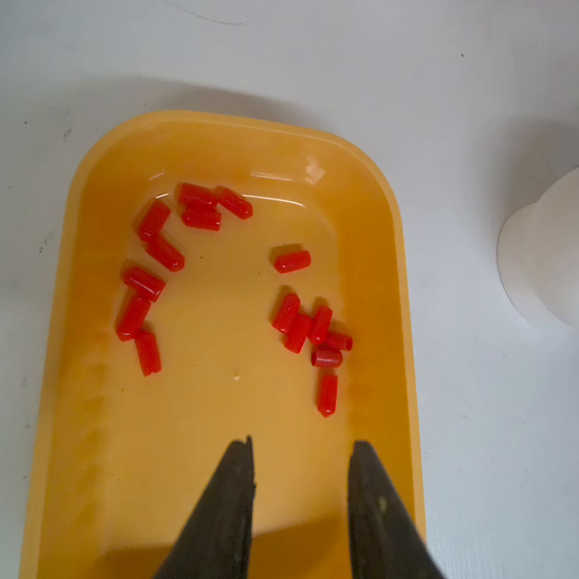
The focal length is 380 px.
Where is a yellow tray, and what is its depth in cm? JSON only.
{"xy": [134, 435], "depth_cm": 20.8}
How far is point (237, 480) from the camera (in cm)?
7.8
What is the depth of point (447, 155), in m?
0.316
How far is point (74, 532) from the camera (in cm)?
16.8
